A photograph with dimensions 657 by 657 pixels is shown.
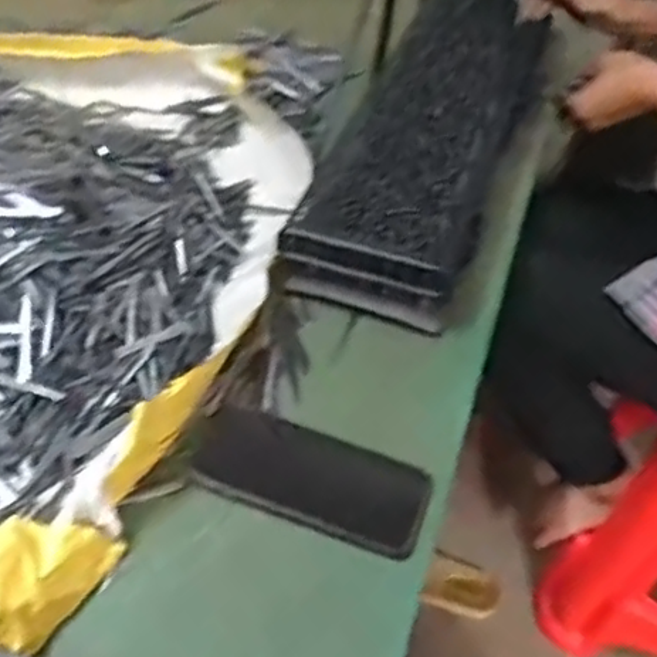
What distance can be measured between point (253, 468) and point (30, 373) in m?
0.179

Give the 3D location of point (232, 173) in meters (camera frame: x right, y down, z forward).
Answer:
(-0.099, -0.159, 0.856)

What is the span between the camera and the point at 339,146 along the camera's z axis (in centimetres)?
78.0

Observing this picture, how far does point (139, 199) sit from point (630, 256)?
1.663 feet

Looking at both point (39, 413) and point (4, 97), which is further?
point (4, 97)

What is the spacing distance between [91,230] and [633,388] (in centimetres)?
58.1

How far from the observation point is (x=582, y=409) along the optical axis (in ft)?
3.221

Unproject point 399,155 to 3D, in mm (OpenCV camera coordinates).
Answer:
(65, -158, 765)

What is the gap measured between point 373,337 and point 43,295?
0.274 m

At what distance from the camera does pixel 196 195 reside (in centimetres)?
77.6

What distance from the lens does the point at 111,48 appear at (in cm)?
91.0

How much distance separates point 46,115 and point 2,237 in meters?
0.267

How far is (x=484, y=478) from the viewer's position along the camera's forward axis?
1.369 m

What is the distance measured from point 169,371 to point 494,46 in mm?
586

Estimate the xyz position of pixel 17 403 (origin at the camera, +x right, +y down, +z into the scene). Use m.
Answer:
(-0.220, 0.053, 0.579)

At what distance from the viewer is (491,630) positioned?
1171mm

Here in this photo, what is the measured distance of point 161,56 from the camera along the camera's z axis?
3.001ft

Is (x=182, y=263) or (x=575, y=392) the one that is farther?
(x=575, y=392)

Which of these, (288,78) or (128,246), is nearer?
(128,246)

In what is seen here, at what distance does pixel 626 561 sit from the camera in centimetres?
108.4

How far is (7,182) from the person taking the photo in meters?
0.693

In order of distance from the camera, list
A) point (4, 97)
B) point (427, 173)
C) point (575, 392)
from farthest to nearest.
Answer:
1. point (575, 392)
2. point (4, 97)
3. point (427, 173)

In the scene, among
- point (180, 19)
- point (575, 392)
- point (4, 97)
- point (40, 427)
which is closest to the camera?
point (40, 427)
